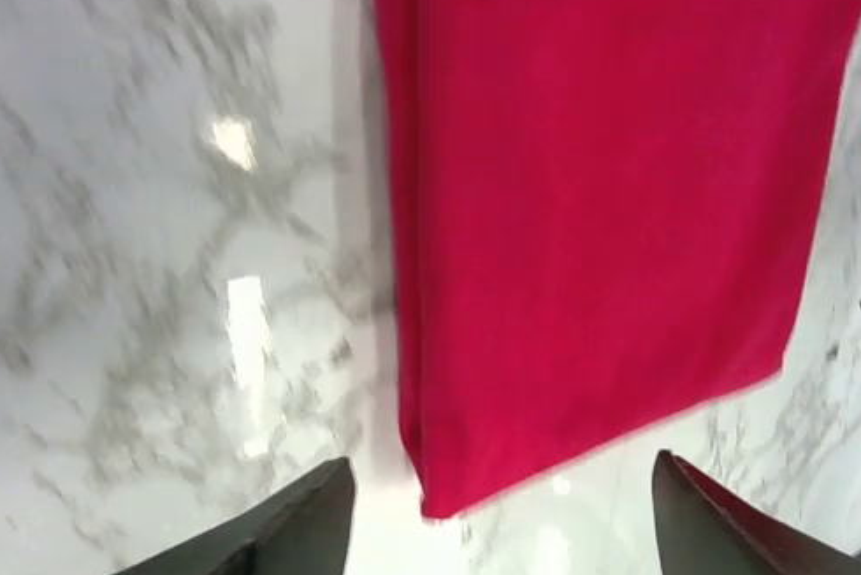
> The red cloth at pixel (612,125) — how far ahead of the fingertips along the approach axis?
9.7 centimetres
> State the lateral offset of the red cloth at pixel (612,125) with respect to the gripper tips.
right 3.1 centimetres
